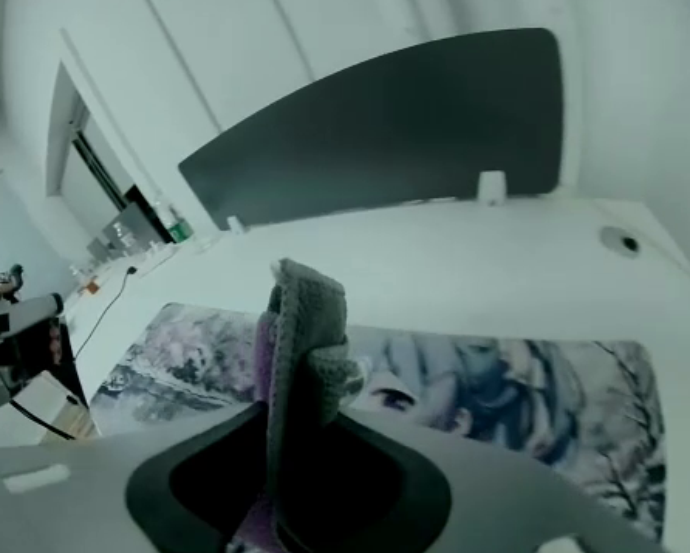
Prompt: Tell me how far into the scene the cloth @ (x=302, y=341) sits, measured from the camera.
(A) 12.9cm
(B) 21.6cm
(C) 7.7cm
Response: C

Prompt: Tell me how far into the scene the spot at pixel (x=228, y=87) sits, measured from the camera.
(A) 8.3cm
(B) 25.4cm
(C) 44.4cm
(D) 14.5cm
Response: C

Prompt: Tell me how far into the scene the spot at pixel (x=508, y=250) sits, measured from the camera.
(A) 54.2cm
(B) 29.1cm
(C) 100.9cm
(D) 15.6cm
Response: B

